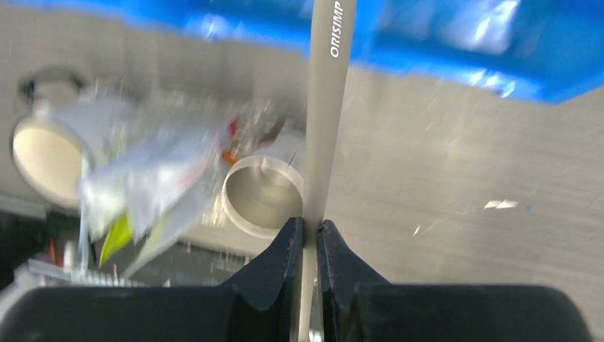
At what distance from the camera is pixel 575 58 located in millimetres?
224

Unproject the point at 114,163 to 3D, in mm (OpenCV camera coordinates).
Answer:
(-140, -5, 274)

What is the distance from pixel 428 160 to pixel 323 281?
0.302 meters

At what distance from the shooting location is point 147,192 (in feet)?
0.861

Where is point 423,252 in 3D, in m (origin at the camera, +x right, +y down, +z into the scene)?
(0.141, 0.094, 0.413)

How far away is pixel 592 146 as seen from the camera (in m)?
0.318

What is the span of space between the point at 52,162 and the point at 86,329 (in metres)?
0.380

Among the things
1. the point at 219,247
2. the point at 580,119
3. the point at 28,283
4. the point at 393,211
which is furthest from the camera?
the point at 28,283

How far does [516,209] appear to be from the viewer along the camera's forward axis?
14.30 inches

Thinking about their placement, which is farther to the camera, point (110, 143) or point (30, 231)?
point (30, 231)

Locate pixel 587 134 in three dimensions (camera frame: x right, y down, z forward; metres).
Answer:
(0.258, -0.033, 0.314)

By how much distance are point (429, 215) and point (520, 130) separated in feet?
0.406

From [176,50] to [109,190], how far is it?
0.547 feet

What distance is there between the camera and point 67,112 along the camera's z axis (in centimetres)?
33.4

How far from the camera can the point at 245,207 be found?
0.348 meters

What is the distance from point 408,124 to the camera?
34.6 cm

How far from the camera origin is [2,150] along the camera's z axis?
0.482m

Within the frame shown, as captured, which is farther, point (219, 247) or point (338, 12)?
point (219, 247)

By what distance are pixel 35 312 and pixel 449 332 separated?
0.120 ft

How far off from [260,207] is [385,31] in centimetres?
20.0

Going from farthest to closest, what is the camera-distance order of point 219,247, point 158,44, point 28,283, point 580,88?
point 28,283 > point 219,247 > point 158,44 > point 580,88

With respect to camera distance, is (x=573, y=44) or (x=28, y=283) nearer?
(x=573, y=44)

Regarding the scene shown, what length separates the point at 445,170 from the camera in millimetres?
360
